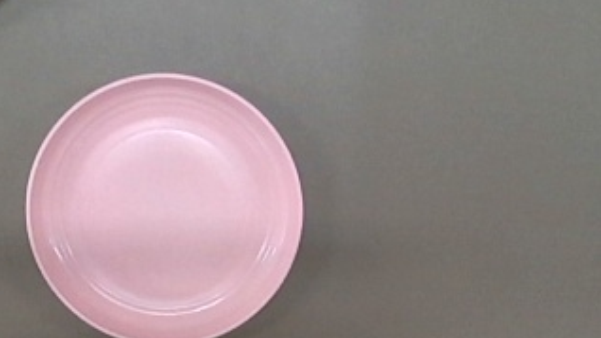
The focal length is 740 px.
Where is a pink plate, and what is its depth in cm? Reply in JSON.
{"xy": [167, 208], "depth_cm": 55.0}
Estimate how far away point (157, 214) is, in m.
0.550
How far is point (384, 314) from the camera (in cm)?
57.2
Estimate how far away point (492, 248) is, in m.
0.562
